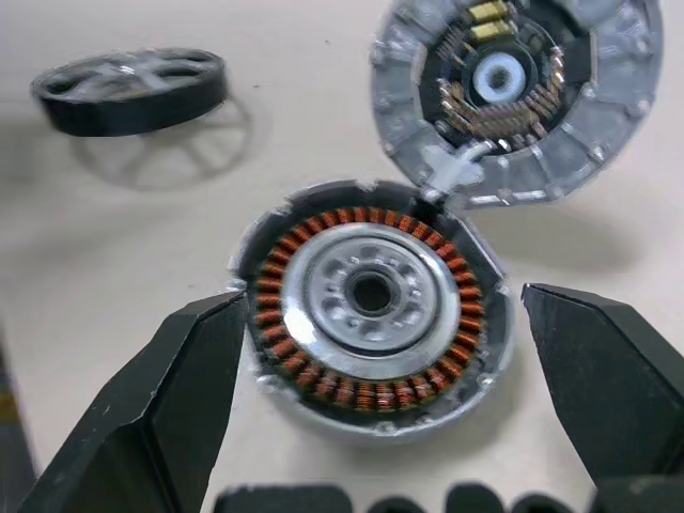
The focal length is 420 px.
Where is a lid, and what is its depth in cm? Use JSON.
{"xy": [504, 106], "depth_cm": 14.6}
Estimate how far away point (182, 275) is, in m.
0.163
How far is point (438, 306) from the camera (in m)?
0.139
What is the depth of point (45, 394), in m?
0.133
